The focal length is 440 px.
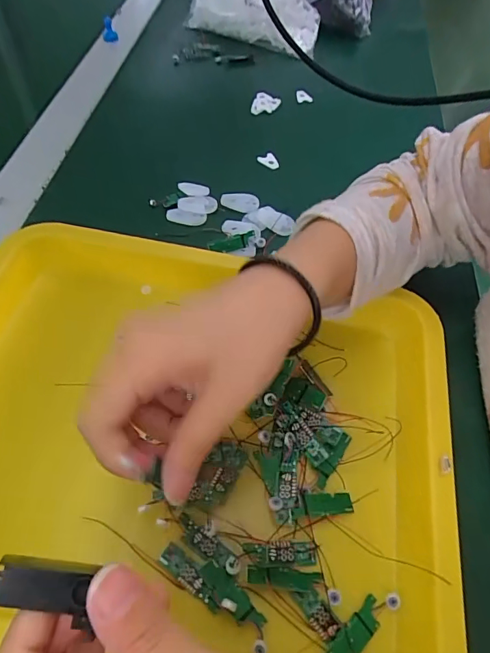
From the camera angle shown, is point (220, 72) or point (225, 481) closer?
point (225, 481)

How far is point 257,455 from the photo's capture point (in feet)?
0.91

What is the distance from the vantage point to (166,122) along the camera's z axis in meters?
0.54

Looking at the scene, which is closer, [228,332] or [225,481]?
[228,332]

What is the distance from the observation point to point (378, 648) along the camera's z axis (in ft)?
0.74

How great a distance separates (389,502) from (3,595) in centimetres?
20.2

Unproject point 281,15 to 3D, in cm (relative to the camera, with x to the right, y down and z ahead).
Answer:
(5.0, -42.8, 60.5)

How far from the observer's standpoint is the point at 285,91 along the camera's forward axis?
536 millimetres

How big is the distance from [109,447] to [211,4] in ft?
2.18

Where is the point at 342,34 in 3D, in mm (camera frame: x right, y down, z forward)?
(138, -412, 621)

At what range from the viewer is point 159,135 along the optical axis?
0.55 m

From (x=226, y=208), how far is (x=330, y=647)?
340 millimetres

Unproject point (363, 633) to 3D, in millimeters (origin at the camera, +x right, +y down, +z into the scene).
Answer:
(62, 159, 228)

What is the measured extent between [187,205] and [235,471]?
0.812 ft

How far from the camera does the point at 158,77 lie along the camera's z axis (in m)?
0.54

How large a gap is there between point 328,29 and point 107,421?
651mm

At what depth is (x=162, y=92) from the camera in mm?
529

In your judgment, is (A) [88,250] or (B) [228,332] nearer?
(B) [228,332]

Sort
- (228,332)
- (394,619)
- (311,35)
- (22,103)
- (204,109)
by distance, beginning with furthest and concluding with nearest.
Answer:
(22,103)
(311,35)
(204,109)
(394,619)
(228,332)

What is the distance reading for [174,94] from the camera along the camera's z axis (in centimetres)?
53.9

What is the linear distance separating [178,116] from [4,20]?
2.751 feet

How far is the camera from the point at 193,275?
0.34 metres

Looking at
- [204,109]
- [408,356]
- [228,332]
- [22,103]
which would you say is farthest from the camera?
[22,103]
